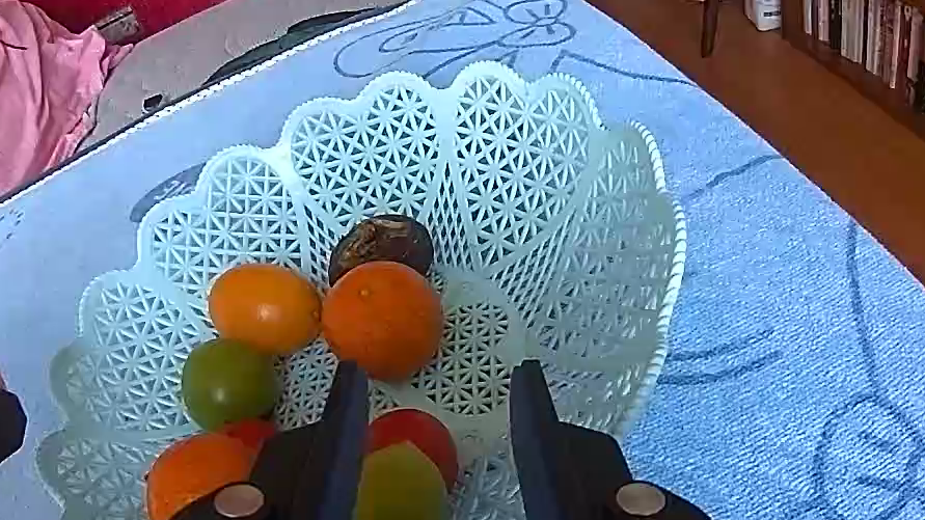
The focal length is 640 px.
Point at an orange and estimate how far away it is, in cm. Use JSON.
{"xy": [385, 321], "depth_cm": 19.3}
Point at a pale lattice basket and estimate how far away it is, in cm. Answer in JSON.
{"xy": [552, 218], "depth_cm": 21.7}
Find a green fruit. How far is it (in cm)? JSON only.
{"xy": [229, 382], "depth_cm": 20.2}
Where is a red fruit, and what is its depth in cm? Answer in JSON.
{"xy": [408, 423], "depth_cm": 17.0}
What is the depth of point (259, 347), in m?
0.223
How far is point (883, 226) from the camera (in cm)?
101.3
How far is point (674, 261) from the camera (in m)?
0.139
